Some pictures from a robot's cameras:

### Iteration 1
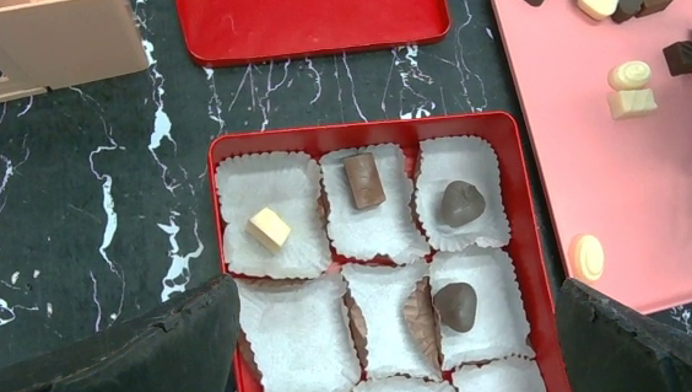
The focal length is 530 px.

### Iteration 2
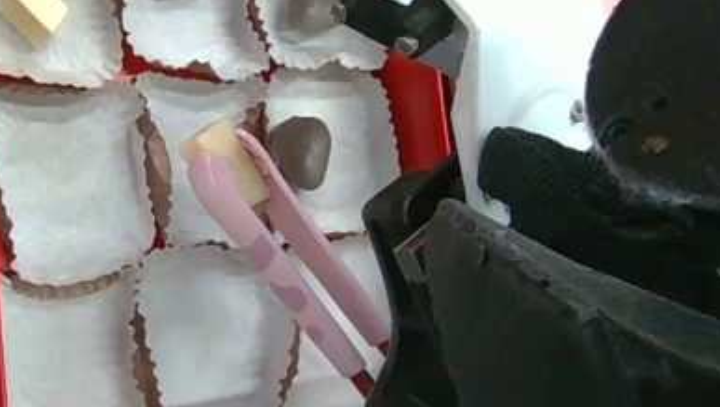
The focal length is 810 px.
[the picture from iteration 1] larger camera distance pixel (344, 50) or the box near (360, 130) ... pixel (344, 50)
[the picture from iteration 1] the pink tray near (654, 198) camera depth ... 415mm
